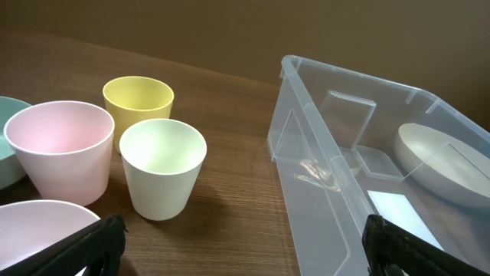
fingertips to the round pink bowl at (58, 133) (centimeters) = 23.8
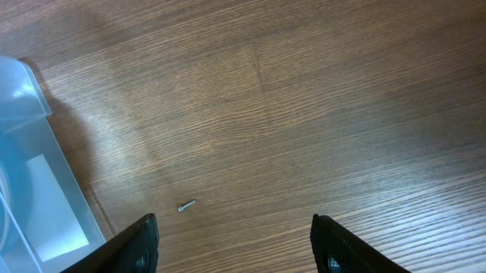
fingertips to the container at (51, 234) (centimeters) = 32.2
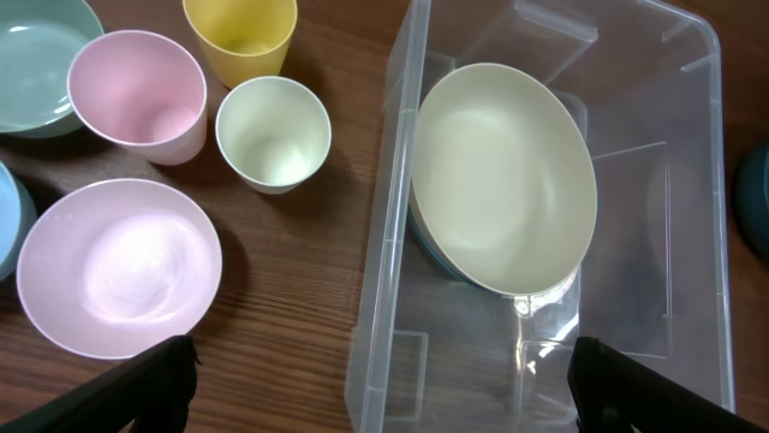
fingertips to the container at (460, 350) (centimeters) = 29.5
